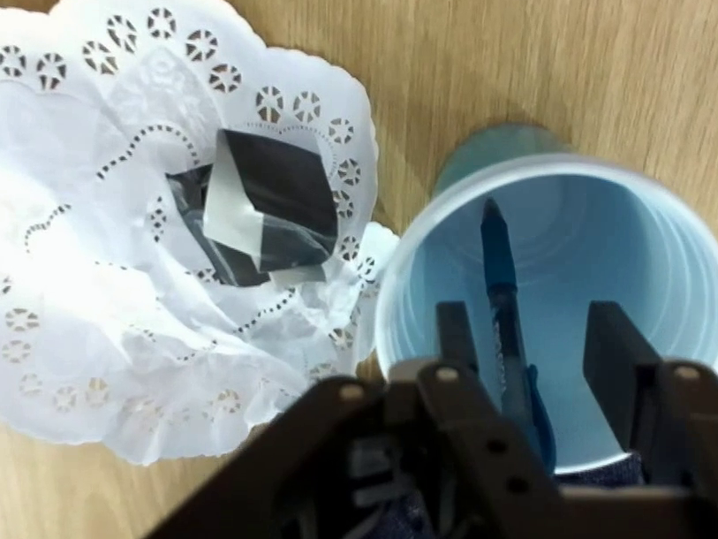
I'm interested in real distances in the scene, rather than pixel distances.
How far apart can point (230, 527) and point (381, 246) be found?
0.209 meters

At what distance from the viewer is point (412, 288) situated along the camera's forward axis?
201 mm

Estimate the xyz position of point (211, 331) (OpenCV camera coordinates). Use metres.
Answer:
(-0.068, 0.029, 0.307)

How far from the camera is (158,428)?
1.046 ft

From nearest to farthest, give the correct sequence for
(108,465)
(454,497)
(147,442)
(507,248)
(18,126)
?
1. (454,497)
2. (507,248)
3. (18,126)
4. (147,442)
5. (108,465)

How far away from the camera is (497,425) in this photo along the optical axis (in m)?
0.101

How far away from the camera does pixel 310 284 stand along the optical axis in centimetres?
29.6

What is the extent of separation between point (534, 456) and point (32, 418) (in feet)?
0.978

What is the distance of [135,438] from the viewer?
0.320m

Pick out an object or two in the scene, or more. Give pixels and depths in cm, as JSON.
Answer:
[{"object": "dark blue pen", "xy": [506, 328], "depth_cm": 22.9}]

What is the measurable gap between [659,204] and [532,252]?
11.8cm

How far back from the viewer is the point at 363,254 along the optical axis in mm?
290

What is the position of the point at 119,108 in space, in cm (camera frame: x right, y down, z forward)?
(-9.9, -6.7, 27.9)

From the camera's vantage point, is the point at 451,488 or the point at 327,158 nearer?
the point at 451,488

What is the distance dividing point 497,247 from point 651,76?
9.6 cm

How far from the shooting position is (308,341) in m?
0.306

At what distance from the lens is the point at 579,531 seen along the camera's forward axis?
3.01 inches
